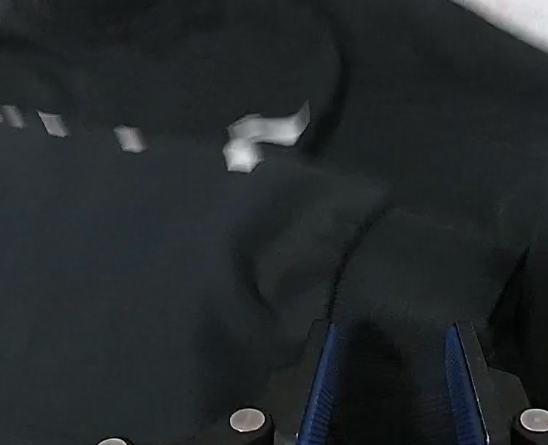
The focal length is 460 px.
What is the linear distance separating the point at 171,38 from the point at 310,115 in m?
0.12

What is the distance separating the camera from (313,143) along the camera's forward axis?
238mm

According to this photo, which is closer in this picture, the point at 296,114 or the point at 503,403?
the point at 503,403

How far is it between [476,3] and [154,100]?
243 mm

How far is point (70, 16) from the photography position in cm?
30.5

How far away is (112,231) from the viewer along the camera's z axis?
0.626ft

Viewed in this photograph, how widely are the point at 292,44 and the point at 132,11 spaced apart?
0.13 meters

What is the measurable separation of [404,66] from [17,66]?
0.928 ft

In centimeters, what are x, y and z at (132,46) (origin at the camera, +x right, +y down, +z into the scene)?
(-10.5, -12.0, 29.6)

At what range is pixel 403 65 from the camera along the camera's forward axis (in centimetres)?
26.3

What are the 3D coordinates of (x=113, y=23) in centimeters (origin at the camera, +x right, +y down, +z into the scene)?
(-12.6, -14.2, 30.2)

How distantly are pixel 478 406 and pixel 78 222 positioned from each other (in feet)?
0.59

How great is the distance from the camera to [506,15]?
286 millimetres

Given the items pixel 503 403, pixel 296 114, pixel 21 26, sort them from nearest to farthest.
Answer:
pixel 503 403
pixel 296 114
pixel 21 26

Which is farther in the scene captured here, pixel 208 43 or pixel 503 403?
pixel 208 43

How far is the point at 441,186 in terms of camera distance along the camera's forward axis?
0.21 meters

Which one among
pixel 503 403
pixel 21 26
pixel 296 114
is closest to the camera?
pixel 503 403

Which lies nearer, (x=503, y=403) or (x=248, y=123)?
(x=503, y=403)

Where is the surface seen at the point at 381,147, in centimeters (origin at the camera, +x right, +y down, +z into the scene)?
(5.6, -4.0, 23.5)

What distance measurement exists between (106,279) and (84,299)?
1.3 cm

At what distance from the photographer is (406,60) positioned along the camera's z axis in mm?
262

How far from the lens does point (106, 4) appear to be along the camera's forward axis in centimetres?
30.6

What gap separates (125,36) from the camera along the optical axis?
0.978 ft
